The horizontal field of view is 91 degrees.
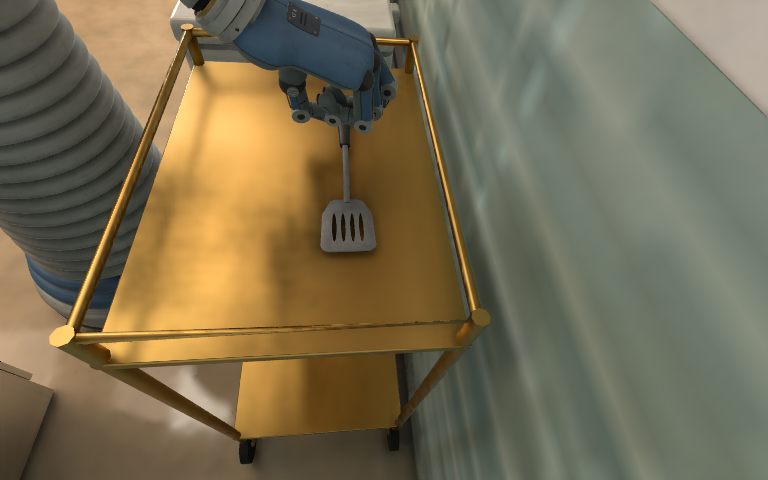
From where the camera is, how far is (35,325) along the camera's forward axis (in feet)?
4.137

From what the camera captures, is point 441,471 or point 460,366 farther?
point 441,471

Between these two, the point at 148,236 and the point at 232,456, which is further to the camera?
the point at 232,456

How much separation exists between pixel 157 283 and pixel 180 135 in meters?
0.278

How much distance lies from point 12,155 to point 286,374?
79.0 cm

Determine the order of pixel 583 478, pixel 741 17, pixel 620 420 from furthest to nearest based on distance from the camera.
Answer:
pixel 583 478 → pixel 620 420 → pixel 741 17

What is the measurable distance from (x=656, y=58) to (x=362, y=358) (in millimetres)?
997

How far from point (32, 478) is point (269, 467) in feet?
2.086

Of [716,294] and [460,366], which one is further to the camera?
[460,366]

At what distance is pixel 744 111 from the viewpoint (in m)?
0.207

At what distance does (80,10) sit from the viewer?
235.3 centimetres

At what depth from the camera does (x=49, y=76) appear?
0.755 m

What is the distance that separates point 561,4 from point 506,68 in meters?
0.122

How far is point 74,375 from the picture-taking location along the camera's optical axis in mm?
1187

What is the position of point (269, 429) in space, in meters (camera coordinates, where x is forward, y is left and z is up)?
(0.976, 0.298, -0.493)

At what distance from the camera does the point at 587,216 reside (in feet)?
1.109

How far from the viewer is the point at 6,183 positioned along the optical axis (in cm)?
82.1

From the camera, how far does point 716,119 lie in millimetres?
222

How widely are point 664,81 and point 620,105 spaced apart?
0.132 ft

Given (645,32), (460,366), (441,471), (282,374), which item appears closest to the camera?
(645,32)

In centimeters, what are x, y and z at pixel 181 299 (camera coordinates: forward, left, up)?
(46.5, 25.1, -7.4)

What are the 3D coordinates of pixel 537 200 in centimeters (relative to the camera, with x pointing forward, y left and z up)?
(42.2, -17.2, 4.4)

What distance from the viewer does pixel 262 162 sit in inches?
23.89
